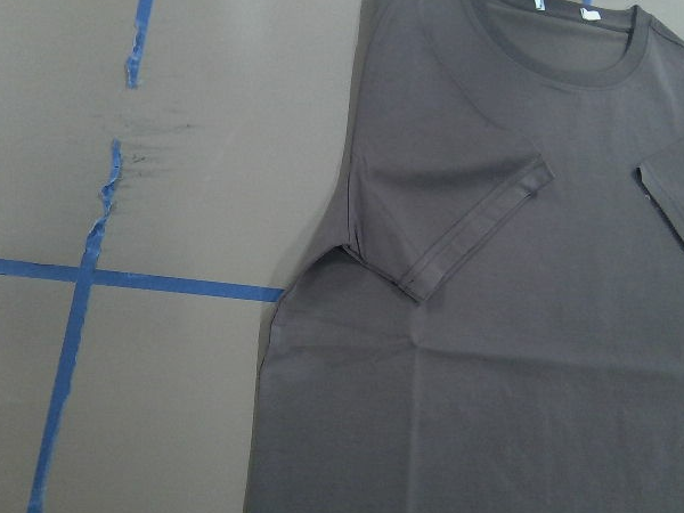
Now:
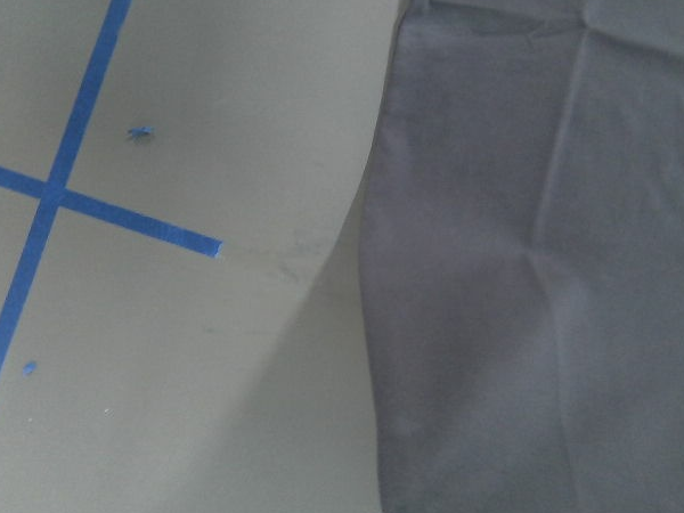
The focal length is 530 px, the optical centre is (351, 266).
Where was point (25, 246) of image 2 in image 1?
out of view
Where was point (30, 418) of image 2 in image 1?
out of view
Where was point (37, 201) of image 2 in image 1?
out of view
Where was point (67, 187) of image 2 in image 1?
out of view
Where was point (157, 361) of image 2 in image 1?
out of view
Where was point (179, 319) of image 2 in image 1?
out of view
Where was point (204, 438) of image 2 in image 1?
out of view
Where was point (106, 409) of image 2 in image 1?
out of view
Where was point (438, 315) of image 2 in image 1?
out of view
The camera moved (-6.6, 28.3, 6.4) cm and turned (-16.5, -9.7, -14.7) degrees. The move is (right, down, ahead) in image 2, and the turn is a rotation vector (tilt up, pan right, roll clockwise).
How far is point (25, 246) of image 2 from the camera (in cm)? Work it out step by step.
Same point in image 1: out of view, so can't triangulate
Estimated depth ~ 28.6 cm
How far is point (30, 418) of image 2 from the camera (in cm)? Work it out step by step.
Same point in image 1: out of view, so can't triangulate
Estimated depth ~ 28.9 cm
